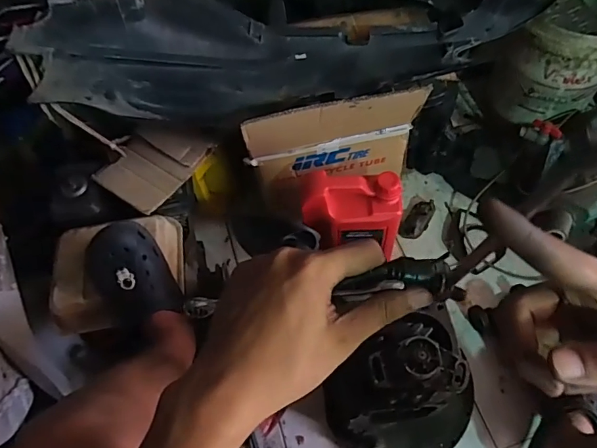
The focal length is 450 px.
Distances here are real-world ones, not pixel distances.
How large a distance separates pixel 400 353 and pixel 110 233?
474mm

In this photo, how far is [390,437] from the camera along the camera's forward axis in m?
0.891

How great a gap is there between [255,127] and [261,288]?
1.902ft

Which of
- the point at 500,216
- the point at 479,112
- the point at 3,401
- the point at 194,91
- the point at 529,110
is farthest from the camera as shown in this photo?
the point at 479,112

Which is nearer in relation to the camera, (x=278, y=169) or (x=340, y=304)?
(x=340, y=304)

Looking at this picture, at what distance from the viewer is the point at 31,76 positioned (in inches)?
30.57

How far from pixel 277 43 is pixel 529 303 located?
0.819m

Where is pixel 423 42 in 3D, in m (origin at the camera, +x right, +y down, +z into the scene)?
(0.274, -0.397, 0.961)

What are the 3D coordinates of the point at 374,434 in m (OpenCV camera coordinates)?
(0.152, 0.417, 0.882)

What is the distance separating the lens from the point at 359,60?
94.0 cm

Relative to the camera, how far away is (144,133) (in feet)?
3.064

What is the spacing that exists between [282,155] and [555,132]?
63.2cm

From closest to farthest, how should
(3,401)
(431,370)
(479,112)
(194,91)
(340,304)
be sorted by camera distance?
(340,304) → (431,370) → (3,401) → (194,91) → (479,112)

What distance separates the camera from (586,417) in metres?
0.742

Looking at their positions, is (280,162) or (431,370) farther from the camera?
(280,162)

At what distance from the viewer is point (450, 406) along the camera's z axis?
0.902m

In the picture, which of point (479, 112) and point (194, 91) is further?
point (479, 112)

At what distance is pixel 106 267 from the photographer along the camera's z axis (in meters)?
0.730

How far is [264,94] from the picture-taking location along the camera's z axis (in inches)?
33.51

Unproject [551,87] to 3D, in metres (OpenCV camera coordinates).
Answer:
(0.665, -0.360, 1.128)

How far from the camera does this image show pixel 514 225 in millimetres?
206

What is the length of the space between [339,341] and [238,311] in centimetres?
6.2

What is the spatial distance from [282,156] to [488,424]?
716mm
